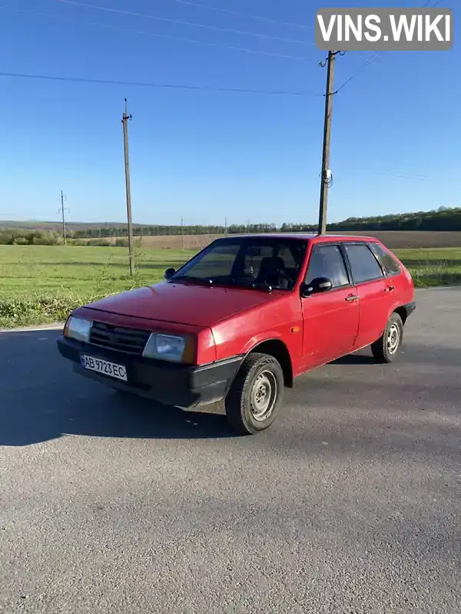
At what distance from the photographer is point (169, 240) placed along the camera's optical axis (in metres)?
56.6

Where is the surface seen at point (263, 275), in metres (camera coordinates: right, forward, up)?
(0.33, 4.60, 0.30)

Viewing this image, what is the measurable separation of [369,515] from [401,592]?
61cm

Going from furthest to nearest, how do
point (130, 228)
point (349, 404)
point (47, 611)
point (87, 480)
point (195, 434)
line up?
point (130, 228), point (349, 404), point (195, 434), point (87, 480), point (47, 611)

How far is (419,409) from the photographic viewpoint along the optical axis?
450 cm

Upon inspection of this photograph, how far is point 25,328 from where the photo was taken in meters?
8.03

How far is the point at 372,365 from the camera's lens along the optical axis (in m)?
5.98

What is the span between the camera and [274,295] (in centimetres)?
417

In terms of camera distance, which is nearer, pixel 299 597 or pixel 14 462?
pixel 299 597

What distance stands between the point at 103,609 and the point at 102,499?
3.03 ft

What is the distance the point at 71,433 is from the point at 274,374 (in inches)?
69.4

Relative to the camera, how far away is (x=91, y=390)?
489 cm

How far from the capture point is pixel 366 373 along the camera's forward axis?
18.6ft

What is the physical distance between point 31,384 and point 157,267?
2205 centimetres

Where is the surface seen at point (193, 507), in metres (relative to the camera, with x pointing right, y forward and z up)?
(-0.23, 2.86, -1.23)

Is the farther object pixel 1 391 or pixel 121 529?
pixel 1 391

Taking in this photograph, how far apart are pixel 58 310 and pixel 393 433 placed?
23.6 ft

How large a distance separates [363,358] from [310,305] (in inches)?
91.4

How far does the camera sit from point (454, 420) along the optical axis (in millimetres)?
4203

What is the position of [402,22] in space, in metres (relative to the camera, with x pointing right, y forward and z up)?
(4.21, 11.45, 6.94)

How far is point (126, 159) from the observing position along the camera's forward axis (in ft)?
64.8

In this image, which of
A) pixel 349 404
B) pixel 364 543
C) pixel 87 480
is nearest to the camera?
pixel 364 543

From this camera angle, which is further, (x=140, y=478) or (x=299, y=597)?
(x=140, y=478)
